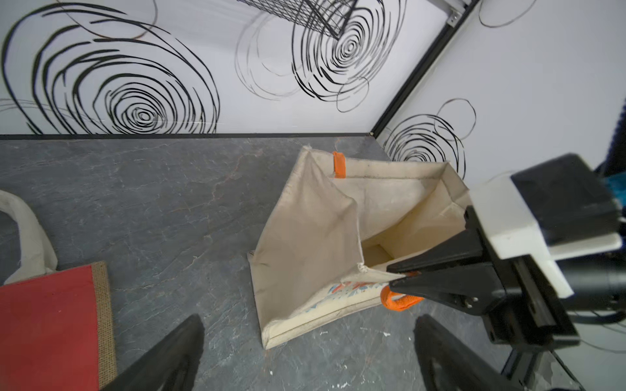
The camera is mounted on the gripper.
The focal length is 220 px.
Input: How far away is the canvas bag at [346, 225] from the hand's fingertips (inches)? Number only.
Output: 4.8
